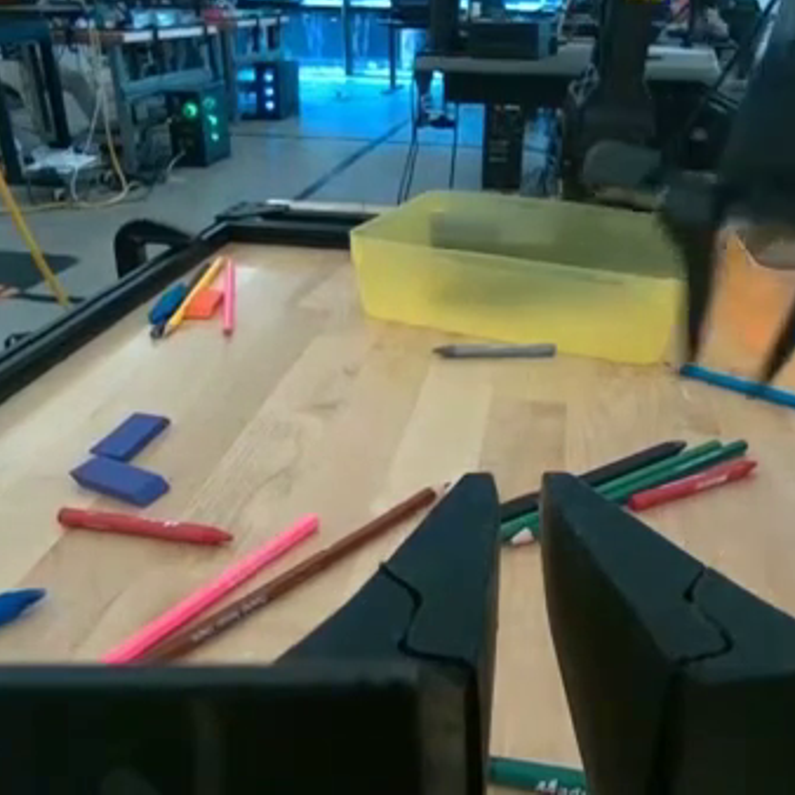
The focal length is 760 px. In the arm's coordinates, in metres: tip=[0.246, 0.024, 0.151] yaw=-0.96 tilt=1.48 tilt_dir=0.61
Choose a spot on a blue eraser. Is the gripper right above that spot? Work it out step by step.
Blue eraser: at (128, 438)
Spot straight below the gripper: below the image
Gap right in the image ≈ -0.190 m
Gap up in the image ≈ 0.283 m
Image right, in the arm's axes = (cos(yaw), sin(yaw)) = (cos(-0.96), sin(-0.96)) = (0.574, -0.819)
Image up, in the arm's axes = (-sin(yaw), cos(yaw)) = (0.819, 0.574)
Move = gap right × image right + gap up × image up = -0.190 × (0.574, -0.819) + 0.283 × (0.819, 0.574) = (0.123, 0.318) m
New position = tip + move = (0.246, 0.024) + (0.123, 0.318) = (0.369, 0.342) m
Distance to move = √(0.123² + 0.318²) = 0.341 m
Lined up (within 0.02 m)? 0.341 ≥ 0.02, so no
